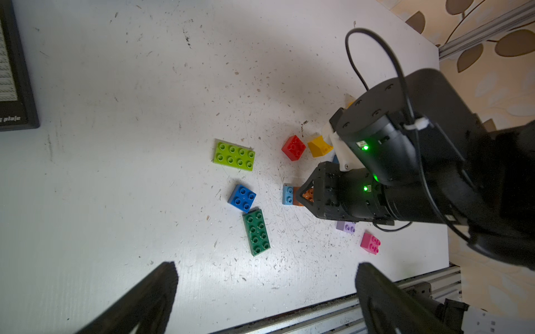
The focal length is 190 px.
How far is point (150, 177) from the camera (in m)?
0.251
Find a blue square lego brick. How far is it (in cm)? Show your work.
Pixel: (242, 197)
Edge pixels: (232, 192), (252, 203)
Apparent size = √((252 - 232)² + (203 - 192)²) = 23 px
Real size ≈ 3.5 cm
Distance from the camera = focal length × real size / apparent size = 190 × 3.5 / 23 = 28.9 cm
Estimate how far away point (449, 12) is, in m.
0.563
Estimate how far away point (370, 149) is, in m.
0.154
